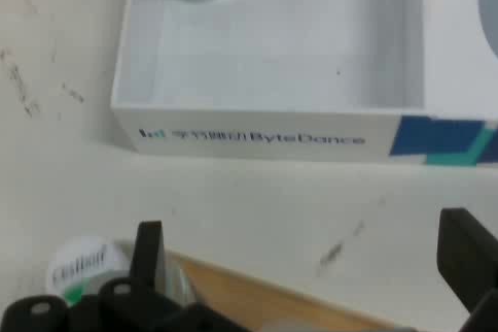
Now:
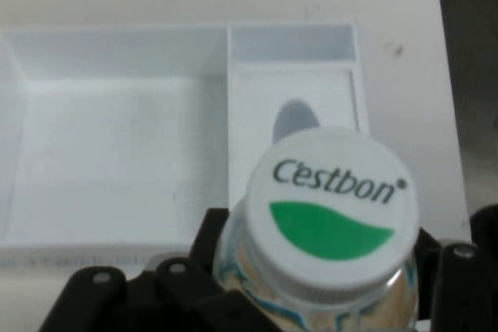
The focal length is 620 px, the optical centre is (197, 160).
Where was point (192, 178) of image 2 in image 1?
[362, 51]
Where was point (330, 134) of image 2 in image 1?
out of view
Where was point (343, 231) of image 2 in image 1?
out of view
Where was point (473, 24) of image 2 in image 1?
out of view
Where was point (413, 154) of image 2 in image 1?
out of view
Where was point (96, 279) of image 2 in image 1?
on the gripper
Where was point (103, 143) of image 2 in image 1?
[256, 10]
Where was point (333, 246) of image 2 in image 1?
out of view
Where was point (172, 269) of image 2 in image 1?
on the gripper
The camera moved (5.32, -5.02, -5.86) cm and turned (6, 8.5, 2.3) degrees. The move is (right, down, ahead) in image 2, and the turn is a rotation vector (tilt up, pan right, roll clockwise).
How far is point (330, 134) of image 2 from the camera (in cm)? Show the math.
In image 1: out of view, so can't triangulate
Depth by eye ≈ 15.0 cm
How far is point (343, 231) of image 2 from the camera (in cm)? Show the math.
In image 1: out of view, so can't triangulate
Depth by eye ≈ 13.5 cm
